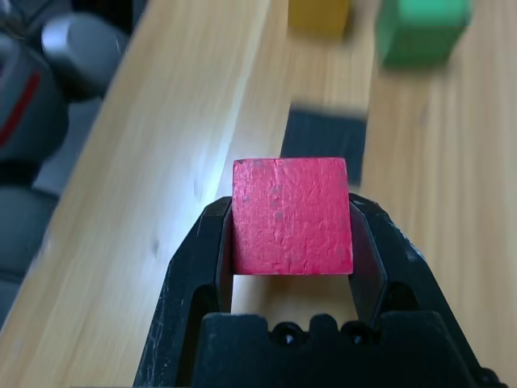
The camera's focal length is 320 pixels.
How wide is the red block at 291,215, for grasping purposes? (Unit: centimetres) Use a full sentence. In reality, the red block at 291,215 is 4.1 centimetres wide.
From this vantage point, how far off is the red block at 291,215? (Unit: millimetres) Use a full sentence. The depth of the red block at 291,215 is 112 millimetres.
